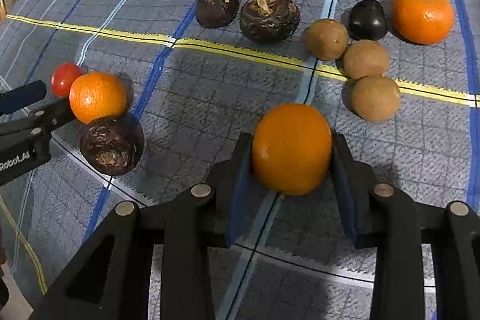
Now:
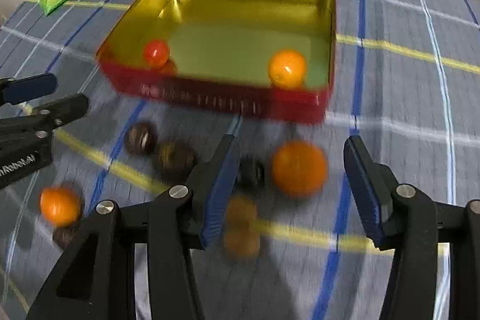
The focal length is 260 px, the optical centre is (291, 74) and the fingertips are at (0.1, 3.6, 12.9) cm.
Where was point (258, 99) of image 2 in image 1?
out of view
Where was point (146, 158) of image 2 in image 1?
[225, 27]
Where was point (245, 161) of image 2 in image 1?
[360, 8]
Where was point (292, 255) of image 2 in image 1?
[431, 115]
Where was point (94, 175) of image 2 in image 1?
[150, 60]
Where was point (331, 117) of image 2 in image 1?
out of view
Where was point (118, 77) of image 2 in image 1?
out of view
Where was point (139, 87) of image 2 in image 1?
out of view
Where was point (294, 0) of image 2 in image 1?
out of view
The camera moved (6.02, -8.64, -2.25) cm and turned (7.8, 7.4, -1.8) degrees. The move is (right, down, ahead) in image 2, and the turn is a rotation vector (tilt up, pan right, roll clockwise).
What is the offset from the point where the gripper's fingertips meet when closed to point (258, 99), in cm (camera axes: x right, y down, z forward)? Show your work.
Same point in image 1: out of view, so can't triangulate
Depth by eye ≈ 20.7 cm
Right of the camera = (x − centre x) × depth / focal length = (258 − 291) × 20.7 / 260 = -2.6 cm
Down from the camera = (y − centre y) × depth / focal length = (99 − 74) × 20.7 / 260 = 2.0 cm
Offset = (right, down, depth) − fingertips = (-2.6, 2.0, 20.7) − (0.1, 3.6, 12.9) = (-2.7, -1.6, 7.8) cm
Would the fingertips close on that exact spot? no
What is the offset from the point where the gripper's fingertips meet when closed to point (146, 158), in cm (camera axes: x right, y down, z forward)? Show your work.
Same point in image 1: (225, 27)
Lens distortion: too large to triangulate
Depth by eye ≈ 19.6 cm
Right of the camera ≈ -12.8 cm
Down from the camera ≈ 7.4 cm
Offset = (right, down, depth) − fingertips = (-12.8, 7.4, 19.6) − (0.1, 3.6, 12.9) = (-12.9, 3.8, 6.7) cm
Would the fingertips close on that exact spot? no
